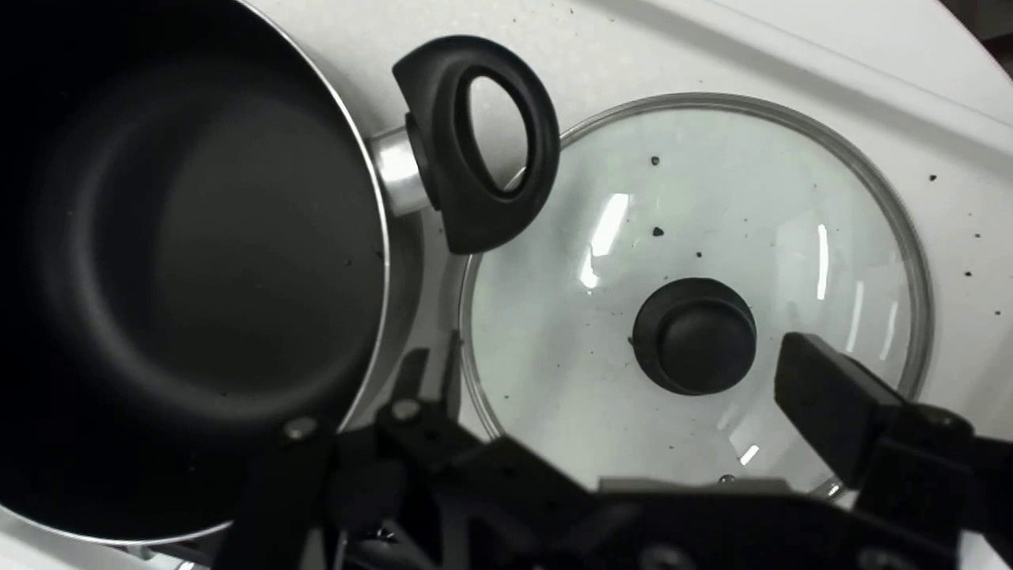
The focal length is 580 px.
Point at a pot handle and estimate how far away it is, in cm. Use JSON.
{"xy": [487, 212], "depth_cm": 23.0}
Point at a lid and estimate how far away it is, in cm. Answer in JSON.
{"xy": [718, 236], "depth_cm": 32.8}
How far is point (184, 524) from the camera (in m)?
0.265
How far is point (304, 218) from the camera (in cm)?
34.6
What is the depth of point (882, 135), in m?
0.311
